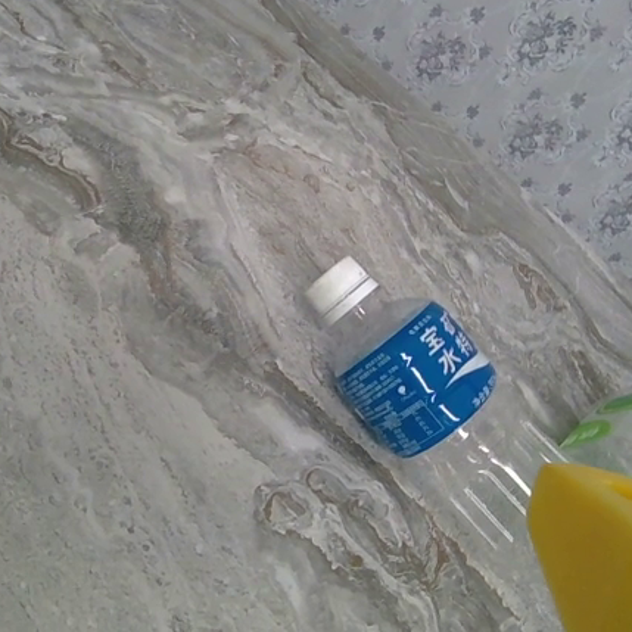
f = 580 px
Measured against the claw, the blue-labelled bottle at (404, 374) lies right.
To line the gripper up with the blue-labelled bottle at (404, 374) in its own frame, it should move 71 mm right and 72 mm down.
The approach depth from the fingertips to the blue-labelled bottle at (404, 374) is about 138 mm.
